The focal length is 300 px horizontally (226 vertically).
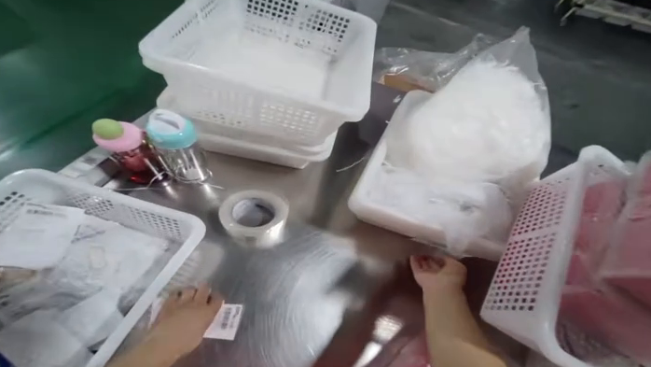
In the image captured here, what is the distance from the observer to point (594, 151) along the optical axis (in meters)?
0.43

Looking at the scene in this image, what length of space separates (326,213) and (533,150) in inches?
17.59

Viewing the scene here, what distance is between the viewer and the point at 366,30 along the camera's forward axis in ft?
2.04

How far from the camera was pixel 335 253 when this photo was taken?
0.56m

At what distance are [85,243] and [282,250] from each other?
337mm

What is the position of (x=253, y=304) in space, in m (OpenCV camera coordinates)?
(-0.125, 0.278, 0.486)

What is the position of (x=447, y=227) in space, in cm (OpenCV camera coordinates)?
(18.3, 8.8, 44.6)

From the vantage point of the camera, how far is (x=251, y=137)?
1.739 ft

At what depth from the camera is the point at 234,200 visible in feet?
1.77

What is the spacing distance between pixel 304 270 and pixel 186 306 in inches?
8.44

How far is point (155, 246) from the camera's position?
51.4cm

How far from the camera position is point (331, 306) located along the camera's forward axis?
19.34 inches

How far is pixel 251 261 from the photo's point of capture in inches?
21.33

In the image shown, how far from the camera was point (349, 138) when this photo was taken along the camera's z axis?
2.662 ft

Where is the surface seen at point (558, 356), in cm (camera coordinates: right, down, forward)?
(21.5, 21.2, 26.0)
